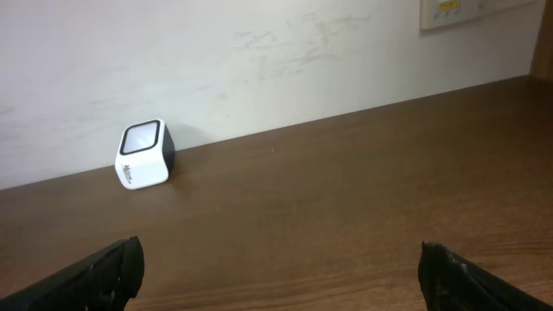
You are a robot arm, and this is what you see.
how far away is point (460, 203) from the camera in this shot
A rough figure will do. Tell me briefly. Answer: Roughly 33 cm.
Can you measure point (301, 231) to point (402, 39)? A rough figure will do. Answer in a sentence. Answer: It's about 46 cm.
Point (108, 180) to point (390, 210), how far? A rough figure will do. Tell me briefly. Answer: Estimated: 55 cm.
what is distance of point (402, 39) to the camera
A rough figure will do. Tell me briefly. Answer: Close to 57 cm.
